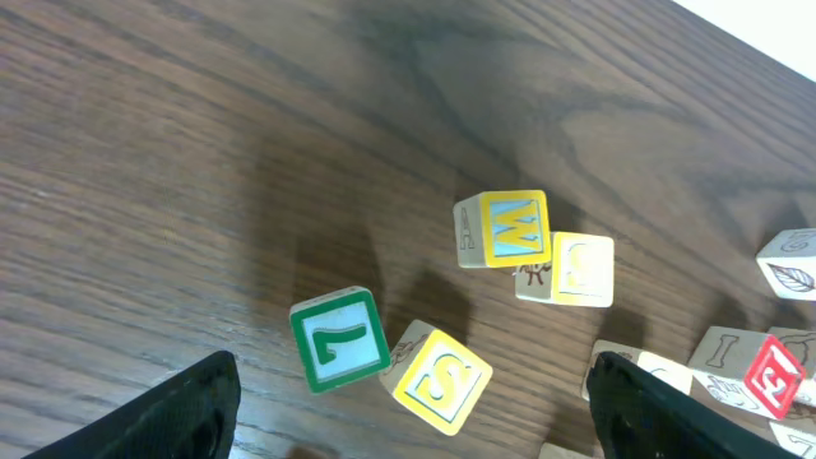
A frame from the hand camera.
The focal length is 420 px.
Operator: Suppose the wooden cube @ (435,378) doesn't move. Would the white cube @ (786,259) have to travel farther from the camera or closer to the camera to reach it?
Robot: Closer.
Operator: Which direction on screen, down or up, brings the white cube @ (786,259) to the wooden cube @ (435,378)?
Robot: Down.
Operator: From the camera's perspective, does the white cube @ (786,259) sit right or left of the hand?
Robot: Right.
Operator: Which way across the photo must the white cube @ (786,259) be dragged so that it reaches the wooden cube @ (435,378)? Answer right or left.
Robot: Left.
